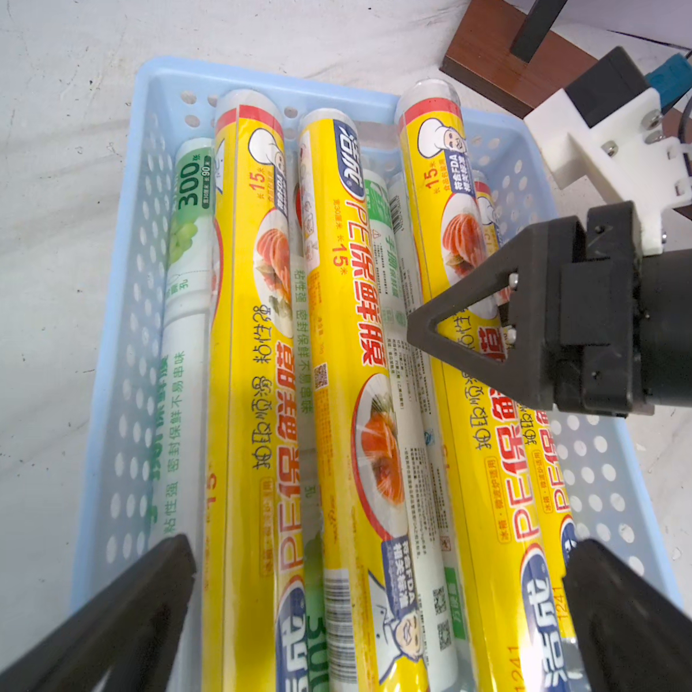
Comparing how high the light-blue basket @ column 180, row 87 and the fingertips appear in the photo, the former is higher.
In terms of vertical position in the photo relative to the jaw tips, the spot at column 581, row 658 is further down.
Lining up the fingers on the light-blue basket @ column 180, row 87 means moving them 11.9 cm left and 10.9 cm up.
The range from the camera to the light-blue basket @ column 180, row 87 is 22.5 cm.
